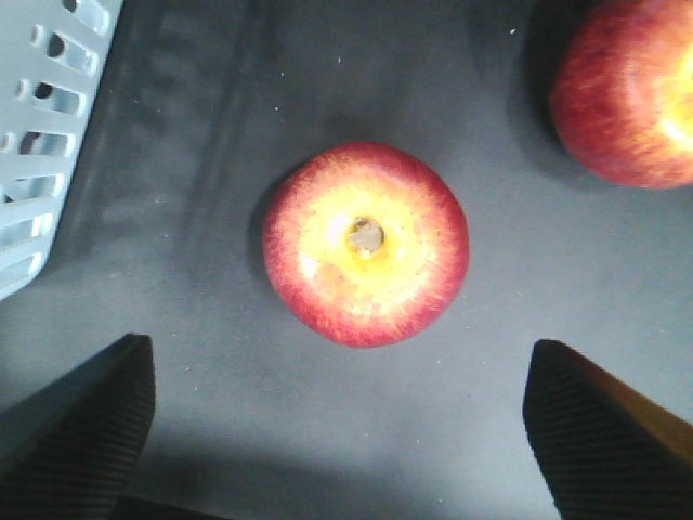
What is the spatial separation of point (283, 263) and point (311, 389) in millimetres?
93

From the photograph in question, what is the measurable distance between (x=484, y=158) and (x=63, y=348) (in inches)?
8.55

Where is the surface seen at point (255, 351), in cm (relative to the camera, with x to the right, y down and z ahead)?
(-4.6, 5.2, 25.8)

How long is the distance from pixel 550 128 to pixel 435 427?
6.16 inches

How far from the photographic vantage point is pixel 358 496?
0.269 m

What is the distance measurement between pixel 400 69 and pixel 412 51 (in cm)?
1.0

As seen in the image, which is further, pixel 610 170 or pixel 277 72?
pixel 277 72

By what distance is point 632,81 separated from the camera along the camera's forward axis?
0.194 m

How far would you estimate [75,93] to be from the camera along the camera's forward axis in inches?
8.32

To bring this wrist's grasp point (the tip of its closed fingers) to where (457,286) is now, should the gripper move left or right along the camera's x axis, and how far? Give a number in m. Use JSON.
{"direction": "right", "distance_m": 0.040}

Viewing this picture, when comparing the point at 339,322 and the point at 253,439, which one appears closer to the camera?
the point at 339,322

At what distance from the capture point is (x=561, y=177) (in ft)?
0.859

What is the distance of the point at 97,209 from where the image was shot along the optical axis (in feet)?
0.807

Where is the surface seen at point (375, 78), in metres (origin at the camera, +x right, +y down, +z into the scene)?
(0.011, -0.077, 0.250)

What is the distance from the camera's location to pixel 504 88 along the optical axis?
0.256m

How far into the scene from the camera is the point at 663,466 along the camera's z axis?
0.076 meters

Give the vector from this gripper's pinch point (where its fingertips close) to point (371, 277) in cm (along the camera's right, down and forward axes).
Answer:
(0.7, -1.8, 6.7)

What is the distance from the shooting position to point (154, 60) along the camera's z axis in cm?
24.1

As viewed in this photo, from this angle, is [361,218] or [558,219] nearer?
[361,218]

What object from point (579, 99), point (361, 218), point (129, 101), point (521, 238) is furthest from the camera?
point (521, 238)

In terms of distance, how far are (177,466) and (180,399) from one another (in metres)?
0.033

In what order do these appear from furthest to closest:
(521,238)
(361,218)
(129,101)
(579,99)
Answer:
(521,238)
(129,101)
(579,99)
(361,218)

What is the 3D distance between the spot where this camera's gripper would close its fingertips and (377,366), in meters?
0.147

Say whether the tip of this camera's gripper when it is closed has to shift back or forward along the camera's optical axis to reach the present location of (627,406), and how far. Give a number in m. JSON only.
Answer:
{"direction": "back", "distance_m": 0.030}

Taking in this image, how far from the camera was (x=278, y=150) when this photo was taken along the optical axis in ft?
0.820

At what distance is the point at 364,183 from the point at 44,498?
0.438 ft

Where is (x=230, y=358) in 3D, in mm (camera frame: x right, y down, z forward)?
(-58, 55, 258)
